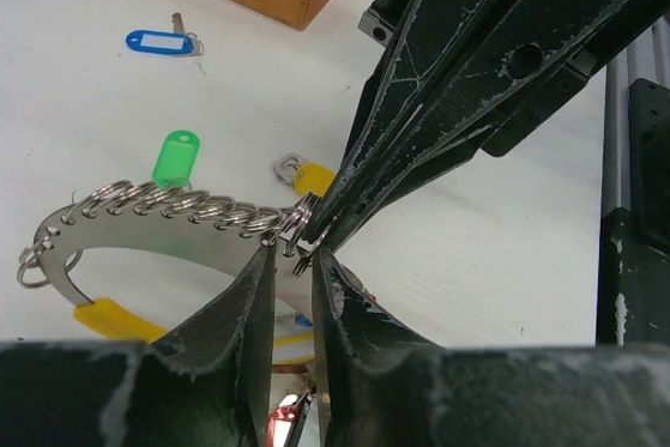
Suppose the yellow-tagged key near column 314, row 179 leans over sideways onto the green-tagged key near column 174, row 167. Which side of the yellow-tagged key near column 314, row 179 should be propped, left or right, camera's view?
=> left
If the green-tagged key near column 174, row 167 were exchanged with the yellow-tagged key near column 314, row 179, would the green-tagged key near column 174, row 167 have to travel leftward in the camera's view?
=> no
